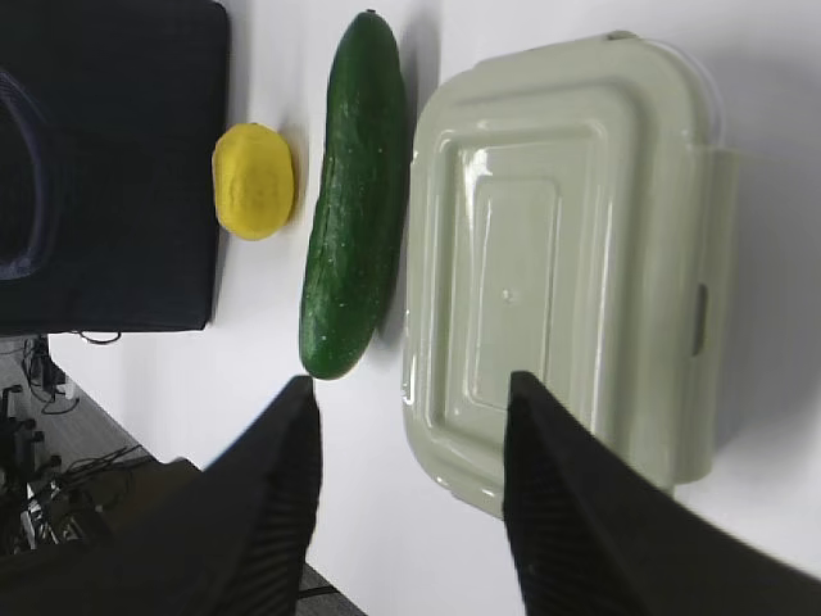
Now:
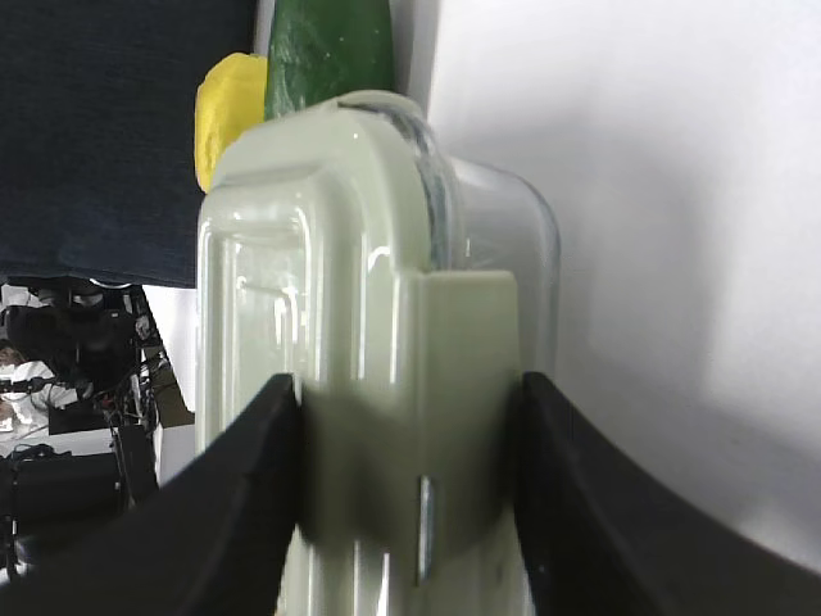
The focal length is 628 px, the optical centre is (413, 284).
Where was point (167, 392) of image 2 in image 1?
[67, 523]
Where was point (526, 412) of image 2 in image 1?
on the gripper
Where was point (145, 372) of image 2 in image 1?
[36, 507]
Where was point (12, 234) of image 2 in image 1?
[44, 289]
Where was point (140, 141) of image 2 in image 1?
[148, 203]
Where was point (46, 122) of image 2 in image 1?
[77, 192]
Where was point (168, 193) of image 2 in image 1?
[169, 244]
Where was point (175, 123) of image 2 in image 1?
[174, 187]
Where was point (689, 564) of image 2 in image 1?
on the gripper
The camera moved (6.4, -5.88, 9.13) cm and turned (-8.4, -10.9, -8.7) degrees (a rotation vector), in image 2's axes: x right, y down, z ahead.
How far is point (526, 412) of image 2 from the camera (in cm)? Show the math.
Same point in image 1: it moves with the camera, so can't triangulate
Depth by eye ≈ 10.3 cm
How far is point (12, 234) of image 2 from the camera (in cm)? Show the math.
Same point in image 1: (44, 289)
Lens distortion: small
Corrected for the turn = (44, 289) rotated by (8.4, 10.9, 8.7) degrees = (196, 156)
Disparity in x = 196 - 12 = 184 px
Pixels from centre = 196 - 413 = -217 px
Depth = (focal length * move right - pixels from centre * move ahead) / disparity = (628 * 6.4 - (-217) * 9.13) / 184 = (4019.2 - (-1981.21)) / 184 = 6000.41 / 184 = 32.6 cm
